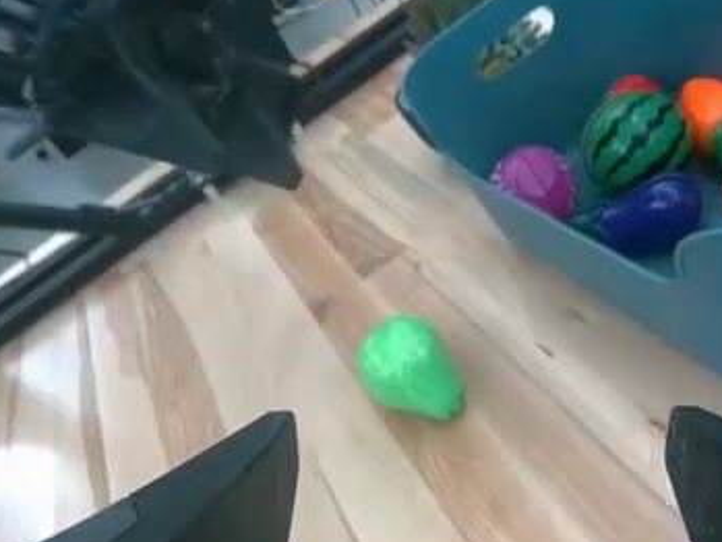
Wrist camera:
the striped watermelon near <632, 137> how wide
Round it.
I'd estimate 0.06 meters.
